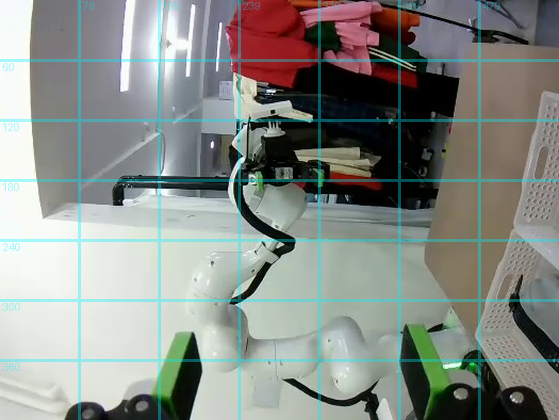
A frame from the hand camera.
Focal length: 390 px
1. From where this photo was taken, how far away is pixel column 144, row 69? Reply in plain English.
Close to 324 cm.
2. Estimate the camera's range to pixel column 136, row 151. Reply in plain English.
I'd say 330 cm.
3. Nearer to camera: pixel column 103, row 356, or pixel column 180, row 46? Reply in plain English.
Pixel column 103, row 356 is nearer the lens.
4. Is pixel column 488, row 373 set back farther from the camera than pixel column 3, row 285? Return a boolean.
false
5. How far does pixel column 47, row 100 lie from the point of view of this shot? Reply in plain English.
It's about 183 cm away.
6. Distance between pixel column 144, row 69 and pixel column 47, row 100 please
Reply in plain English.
Around 156 cm.
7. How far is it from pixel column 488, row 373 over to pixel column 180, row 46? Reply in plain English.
Roughly 440 cm in a straight line.
